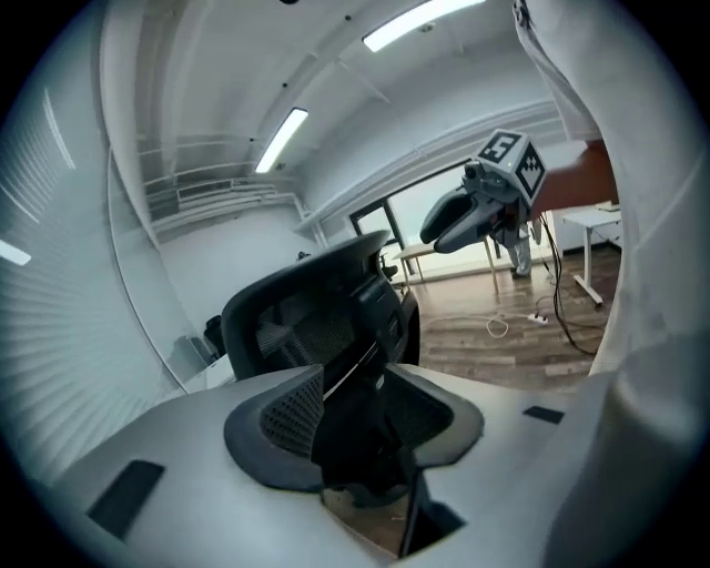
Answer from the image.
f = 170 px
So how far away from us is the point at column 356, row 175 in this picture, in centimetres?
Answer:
Estimated at 283.1 centimetres.
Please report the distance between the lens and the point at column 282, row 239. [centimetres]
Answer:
Its depth is about 341.7 centimetres.
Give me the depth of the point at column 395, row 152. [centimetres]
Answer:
233.7 centimetres, roughly.
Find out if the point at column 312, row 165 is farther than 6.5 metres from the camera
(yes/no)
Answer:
no
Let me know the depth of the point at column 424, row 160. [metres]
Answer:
2.325 metres from the camera.
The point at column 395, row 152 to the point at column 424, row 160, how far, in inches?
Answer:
My estimate is 19.8 inches.
